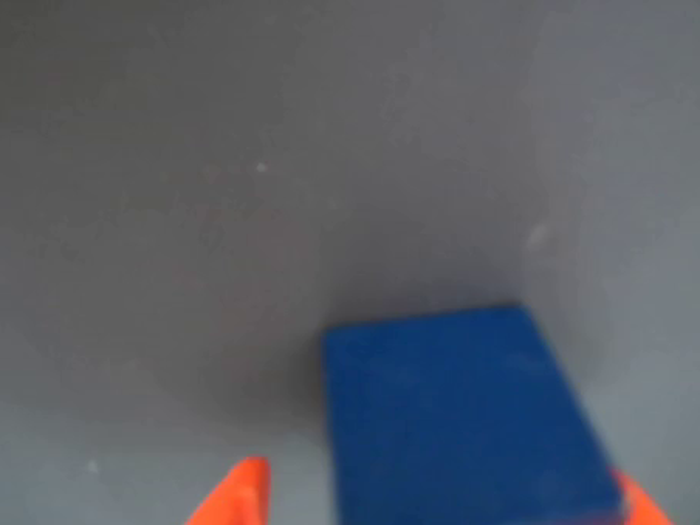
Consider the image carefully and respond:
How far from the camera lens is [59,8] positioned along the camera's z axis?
9.2 centimetres

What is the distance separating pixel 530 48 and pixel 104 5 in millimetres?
74

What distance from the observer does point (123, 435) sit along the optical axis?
5.63 inches

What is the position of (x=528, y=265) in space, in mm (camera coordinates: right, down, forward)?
(42, 1, 122)

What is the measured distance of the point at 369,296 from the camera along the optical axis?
0.408 feet

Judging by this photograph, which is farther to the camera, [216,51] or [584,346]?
[584,346]

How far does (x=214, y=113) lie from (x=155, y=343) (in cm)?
5.6

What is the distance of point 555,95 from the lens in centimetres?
10.1

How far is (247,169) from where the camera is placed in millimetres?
107

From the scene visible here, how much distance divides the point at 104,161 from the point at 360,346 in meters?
0.064

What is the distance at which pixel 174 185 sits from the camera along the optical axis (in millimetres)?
109

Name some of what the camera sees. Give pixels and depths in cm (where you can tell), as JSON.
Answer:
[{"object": "cube", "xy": [454, 428]}, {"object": "dark mat", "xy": [222, 95], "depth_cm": 10.0}]

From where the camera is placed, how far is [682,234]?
0.393ft

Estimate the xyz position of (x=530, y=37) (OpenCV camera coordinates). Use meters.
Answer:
(0.033, -0.042, 0.096)

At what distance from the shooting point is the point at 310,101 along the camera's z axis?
0.330ft

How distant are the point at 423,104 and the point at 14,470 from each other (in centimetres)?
13.8

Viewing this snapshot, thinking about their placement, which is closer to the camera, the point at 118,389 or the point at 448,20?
the point at 448,20
